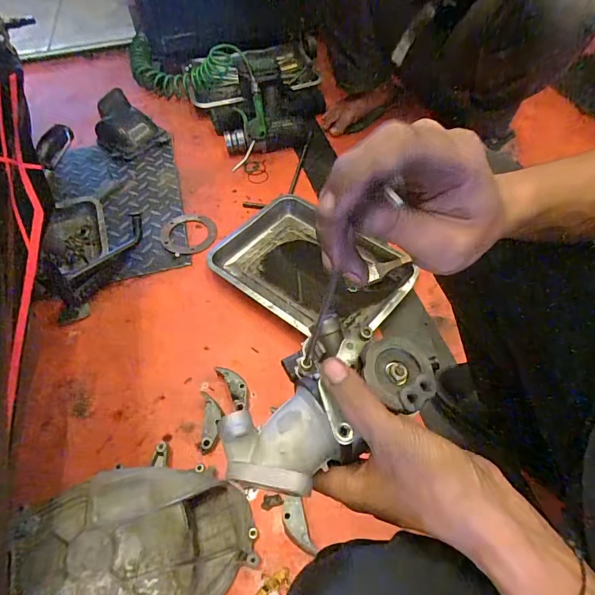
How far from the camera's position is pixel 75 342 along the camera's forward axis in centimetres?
70.0

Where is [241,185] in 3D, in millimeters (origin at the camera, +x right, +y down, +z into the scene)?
(-134, -271, 948)

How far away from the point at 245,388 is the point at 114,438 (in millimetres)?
214

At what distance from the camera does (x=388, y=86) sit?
3.470ft

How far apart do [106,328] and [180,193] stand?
0.37m

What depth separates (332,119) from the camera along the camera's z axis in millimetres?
1051

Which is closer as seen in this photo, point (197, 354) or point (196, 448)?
point (196, 448)

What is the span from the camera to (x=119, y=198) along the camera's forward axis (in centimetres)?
93.4

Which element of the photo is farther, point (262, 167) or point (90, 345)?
point (262, 167)

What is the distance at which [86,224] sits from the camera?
0.85 meters

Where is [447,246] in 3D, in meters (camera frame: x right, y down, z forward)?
(0.070, -0.024, 0.185)

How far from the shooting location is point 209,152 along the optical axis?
1019 millimetres

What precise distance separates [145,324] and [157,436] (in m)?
0.21

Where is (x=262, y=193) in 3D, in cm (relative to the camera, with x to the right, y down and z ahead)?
(-8.6, -25.2, 95.8)

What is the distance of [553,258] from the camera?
1.057 feet

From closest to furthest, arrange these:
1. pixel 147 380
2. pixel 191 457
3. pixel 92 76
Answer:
1. pixel 191 457
2. pixel 147 380
3. pixel 92 76

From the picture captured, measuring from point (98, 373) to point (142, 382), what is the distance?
0.264ft

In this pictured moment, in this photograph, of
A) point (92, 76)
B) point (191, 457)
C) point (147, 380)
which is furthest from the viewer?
point (92, 76)

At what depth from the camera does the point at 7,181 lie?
428mm

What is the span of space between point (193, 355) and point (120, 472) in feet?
0.72

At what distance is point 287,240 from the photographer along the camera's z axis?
83.5cm

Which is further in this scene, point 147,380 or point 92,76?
point 92,76

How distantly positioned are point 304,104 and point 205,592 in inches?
43.94
